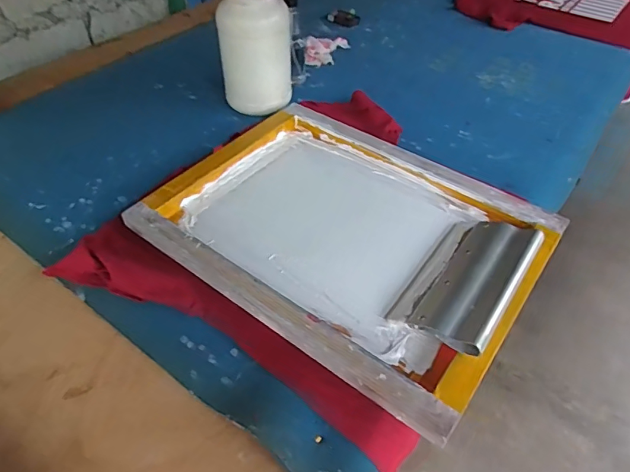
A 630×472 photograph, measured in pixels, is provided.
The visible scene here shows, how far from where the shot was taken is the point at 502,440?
1465mm

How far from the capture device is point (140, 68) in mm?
1211

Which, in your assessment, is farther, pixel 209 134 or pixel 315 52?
pixel 315 52

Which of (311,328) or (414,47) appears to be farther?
(414,47)

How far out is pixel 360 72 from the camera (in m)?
1.223

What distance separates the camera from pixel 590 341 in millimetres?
1662

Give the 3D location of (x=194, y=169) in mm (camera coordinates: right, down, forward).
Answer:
(-226, -124, 868)

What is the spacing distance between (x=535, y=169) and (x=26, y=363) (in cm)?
93.8

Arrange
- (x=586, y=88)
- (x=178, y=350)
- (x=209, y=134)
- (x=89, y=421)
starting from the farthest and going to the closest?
(x=586, y=88)
(x=209, y=134)
(x=178, y=350)
(x=89, y=421)

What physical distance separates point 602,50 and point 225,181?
46.47 inches

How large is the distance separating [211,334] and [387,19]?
1.215m

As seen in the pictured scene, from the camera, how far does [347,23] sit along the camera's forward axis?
1442 millimetres

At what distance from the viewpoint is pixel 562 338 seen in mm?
1666

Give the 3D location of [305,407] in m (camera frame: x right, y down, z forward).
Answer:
(-0.012, 0.218, 0.588)

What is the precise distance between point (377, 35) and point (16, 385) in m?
1.260

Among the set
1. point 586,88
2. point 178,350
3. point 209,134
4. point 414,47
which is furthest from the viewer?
point 414,47

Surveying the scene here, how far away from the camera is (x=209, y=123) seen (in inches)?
41.39

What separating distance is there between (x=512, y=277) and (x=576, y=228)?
168.6 cm

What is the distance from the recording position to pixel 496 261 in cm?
69.2

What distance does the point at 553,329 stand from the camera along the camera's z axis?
5.528 ft

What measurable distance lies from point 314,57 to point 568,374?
1324 millimetres

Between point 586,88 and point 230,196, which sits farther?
point 586,88

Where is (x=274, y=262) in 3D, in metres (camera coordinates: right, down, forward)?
(-0.066, 0.043, 0.756)
